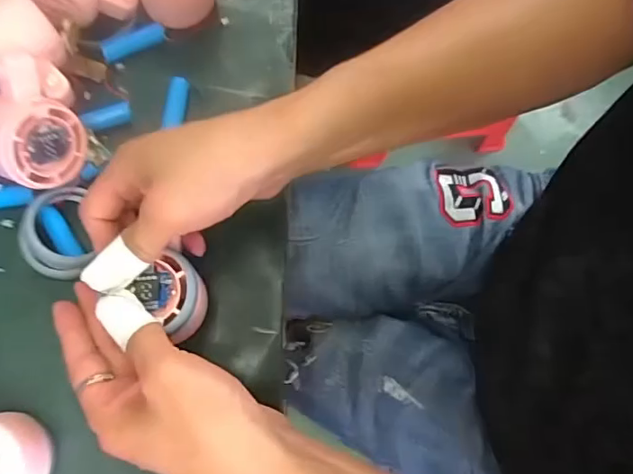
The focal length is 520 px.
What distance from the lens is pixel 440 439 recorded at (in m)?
0.452

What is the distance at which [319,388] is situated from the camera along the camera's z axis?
0.495 metres

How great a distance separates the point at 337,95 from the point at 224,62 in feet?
0.509

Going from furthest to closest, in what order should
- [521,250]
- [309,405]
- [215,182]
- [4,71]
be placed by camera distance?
[309,405] > [521,250] > [4,71] > [215,182]

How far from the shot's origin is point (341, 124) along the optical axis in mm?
286

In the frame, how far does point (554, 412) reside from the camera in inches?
14.57

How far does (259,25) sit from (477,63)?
0.188m

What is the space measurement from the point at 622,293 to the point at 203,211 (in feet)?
0.857

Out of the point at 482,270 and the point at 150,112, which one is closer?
the point at 150,112

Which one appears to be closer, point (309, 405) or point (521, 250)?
point (521, 250)

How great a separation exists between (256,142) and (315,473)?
0.168m

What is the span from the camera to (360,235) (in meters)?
0.470

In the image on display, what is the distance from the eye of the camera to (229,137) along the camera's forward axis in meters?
0.281

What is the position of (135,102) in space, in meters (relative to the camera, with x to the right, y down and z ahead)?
(-0.141, -0.104, 0.388)

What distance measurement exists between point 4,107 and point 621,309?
0.402 m

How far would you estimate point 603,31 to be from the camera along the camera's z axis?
31.2 centimetres

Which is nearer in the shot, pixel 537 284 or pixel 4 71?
pixel 4 71

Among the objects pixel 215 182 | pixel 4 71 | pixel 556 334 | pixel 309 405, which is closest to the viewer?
pixel 215 182

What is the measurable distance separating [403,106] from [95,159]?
0.213 m

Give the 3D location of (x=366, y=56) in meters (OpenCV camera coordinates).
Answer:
(0.027, -0.104, 0.301)

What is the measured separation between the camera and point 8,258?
1.136 ft

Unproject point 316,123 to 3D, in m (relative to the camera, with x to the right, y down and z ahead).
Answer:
(-0.001, -0.061, 0.280)

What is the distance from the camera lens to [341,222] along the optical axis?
18.90 inches
